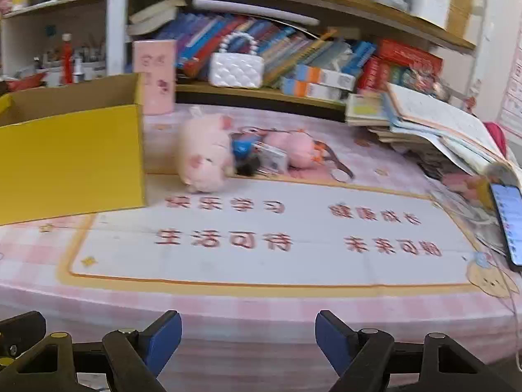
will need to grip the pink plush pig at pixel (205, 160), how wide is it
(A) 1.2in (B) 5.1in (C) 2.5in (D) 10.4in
C
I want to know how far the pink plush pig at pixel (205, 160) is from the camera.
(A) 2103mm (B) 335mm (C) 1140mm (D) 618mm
B
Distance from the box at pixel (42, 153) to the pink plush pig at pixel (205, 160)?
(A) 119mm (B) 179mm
B
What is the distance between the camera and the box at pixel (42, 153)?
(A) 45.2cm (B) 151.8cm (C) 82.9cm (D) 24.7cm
D
